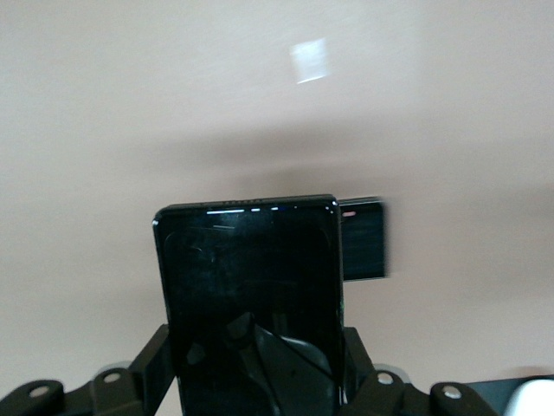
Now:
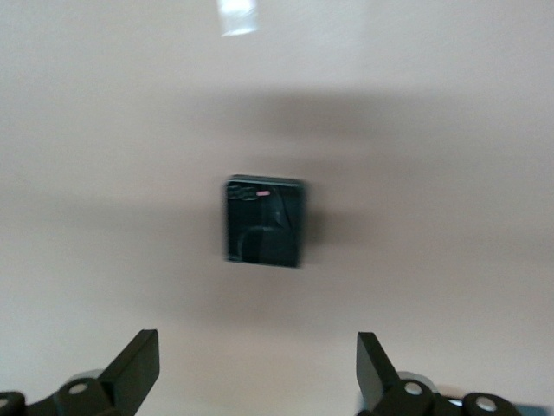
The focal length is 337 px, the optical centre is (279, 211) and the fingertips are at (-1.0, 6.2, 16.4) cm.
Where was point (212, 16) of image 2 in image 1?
[288, 69]
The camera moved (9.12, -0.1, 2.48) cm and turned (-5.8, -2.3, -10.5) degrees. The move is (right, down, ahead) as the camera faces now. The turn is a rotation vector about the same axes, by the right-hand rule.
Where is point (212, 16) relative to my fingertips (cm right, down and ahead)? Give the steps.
In image 1: (288, 69)
Lens distortion: small
With the camera's turn undone = (288, 69) rotated by (5.8, 2.3, 10.5) degrees = (333, 32)
Parallax in x = 333 - 212 = 121 px
Pixels from centre = 333 - 279 = 54 px
Depth = (focal length * move right - pixels from centre * move ahead) / parallax = (337 * 9.12 - 54 * 2.48) / 121 = (3073.44 - 133.92) / 121 = 2939.52 / 121 = 24.3 cm
Right of the camera: about -4.9 cm
Down from the camera: about -14.2 cm
From the fingertips = (right, down, depth) - fingertips = (-4.9, -14.2, 24.3) - (-1.0, 6.2, 16.4) = (-3.9, -20.4, 7.9) cm
Would closing now pinch that exact spot? no
